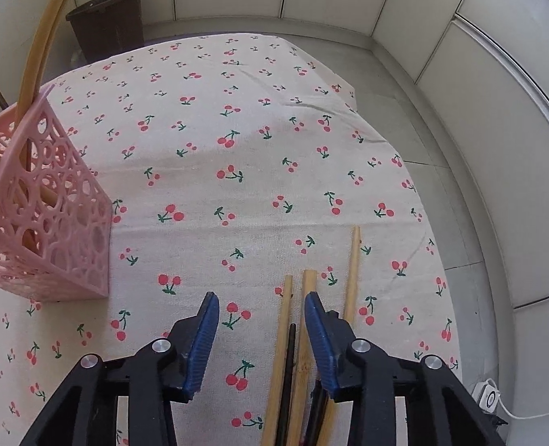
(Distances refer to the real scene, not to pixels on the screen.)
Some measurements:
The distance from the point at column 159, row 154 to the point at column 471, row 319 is 667 mm.
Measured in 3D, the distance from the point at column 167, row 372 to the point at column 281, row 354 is 74 mm.
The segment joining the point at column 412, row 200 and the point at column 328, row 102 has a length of 114 mm.
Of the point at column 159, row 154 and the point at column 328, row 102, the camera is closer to the point at column 159, row 154.
